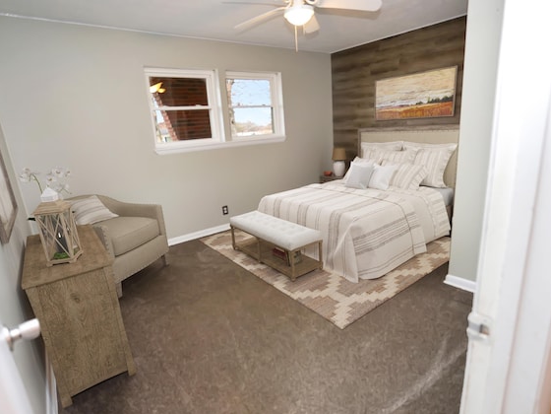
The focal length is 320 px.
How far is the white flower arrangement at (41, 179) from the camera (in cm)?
193.6
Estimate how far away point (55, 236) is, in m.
1.680
